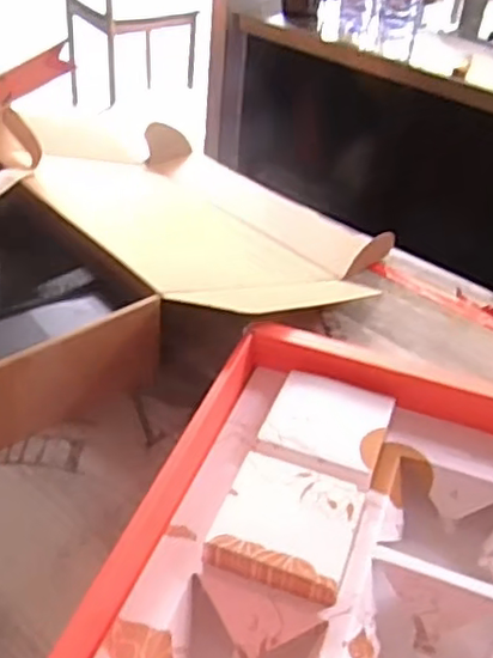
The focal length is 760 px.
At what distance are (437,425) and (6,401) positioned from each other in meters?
0.328

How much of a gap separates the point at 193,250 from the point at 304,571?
17.22 inches

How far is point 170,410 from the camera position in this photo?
65.1 cm

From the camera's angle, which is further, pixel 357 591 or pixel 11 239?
pixel 11 239

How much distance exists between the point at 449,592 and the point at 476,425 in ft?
0.493

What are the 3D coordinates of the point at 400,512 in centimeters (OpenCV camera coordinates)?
(11.0, 13.1, 56.3)

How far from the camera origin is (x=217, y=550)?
0.488 m

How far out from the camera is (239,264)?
0.827 metres

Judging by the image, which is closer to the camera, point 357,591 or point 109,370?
point 357,591

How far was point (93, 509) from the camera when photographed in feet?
1.871

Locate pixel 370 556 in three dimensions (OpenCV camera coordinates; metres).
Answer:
(0.079, 0.145, 0.502)

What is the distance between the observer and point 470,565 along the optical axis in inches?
21.19

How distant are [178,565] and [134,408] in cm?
18.5

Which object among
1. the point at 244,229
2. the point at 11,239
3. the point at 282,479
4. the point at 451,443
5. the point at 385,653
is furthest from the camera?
the point at 244,229

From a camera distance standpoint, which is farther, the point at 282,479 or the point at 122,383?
the point at 122,383

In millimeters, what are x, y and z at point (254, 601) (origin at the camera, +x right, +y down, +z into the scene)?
(4, 165, 478)

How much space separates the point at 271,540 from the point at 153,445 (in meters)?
0.164

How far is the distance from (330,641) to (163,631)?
97 millimetres

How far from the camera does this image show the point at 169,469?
524 mm

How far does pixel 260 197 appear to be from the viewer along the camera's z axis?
1.012m

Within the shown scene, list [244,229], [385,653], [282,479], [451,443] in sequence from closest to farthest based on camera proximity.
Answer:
[385,653] → [282,479] → [451,443] → [244,229]

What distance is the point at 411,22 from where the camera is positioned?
121.7cm

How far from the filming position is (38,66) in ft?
2.743
